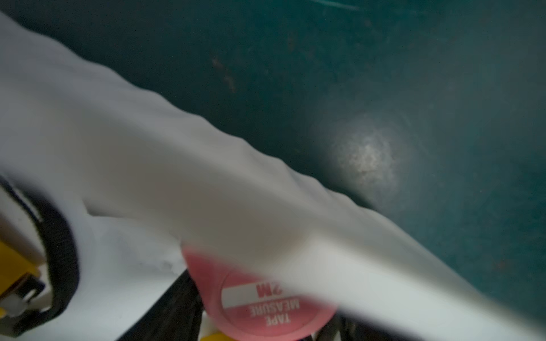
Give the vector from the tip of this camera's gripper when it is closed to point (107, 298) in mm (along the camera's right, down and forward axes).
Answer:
(-86, 15, 5)

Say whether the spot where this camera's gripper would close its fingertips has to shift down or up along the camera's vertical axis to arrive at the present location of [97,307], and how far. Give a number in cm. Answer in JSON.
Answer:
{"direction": "down", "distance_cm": 2.0}

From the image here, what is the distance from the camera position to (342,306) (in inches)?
3.17

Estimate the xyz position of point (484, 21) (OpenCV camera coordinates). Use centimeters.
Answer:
(7.7, -4.9, 6.9)

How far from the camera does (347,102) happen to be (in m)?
0.075

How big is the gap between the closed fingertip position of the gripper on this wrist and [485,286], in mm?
127

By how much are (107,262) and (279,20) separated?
4.97 inches

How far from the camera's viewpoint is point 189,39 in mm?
66

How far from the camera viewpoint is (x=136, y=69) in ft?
0.225

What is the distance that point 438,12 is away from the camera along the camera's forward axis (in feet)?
0.220

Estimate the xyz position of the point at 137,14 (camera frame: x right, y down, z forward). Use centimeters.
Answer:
(-4.4, -4.7, 6.4)

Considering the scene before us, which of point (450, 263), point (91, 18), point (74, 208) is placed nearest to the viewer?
point (91, 18)

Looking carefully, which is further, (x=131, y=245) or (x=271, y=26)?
(x=131, y=245)

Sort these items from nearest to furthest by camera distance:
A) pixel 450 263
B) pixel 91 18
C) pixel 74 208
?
1. pixel 91 18
2. pixel 74 208
3. pixel 450 263

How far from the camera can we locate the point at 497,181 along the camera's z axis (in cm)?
8.9

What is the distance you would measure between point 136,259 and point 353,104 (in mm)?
119

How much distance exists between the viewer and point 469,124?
0.080 m

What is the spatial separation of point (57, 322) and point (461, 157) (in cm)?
21.8

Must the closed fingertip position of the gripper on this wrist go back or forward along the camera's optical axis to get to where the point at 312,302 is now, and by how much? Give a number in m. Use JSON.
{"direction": "back", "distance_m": 0.023}

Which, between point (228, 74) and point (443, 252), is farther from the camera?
point (443, 252)

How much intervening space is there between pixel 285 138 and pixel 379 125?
1.54 inches

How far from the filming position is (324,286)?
7.6 centimetres

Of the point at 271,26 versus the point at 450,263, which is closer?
the point at 271,26

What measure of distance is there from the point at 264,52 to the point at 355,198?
7.0cm

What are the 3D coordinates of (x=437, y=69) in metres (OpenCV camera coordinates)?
(0.064, -0.035, 0.073)

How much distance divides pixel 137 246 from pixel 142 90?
0.221 ft

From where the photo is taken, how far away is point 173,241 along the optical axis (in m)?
0.090
